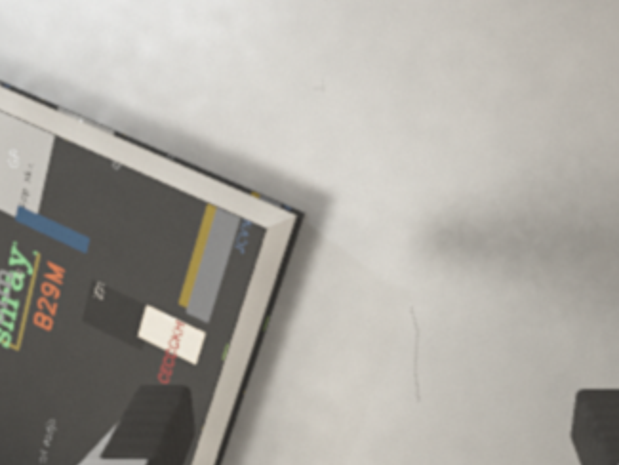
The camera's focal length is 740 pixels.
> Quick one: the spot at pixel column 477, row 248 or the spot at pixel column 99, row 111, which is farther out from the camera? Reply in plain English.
Between the spot at pixel column 99, row 111 and the spot at pixel column 477, row 248, the more distant from the lens is the spot at pixel column 99, row 111.
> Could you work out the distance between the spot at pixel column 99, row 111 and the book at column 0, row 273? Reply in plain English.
The straight-line distance between the spot at pixel column 99, row 111 and the book at column 0, row 273 is 5.5 cm.
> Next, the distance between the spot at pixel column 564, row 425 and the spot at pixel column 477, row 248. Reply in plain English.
Taking depth into account, the spot at pixel column 564, row 425 and the spot at pixel column 477, row 248 are 5.4 cm apart.
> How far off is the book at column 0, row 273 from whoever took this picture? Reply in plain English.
The z-distance from the camera to the book at column 0, row 273 is 21.8 cm.
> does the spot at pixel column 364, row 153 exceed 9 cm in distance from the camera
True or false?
True
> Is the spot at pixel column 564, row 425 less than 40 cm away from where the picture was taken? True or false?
True
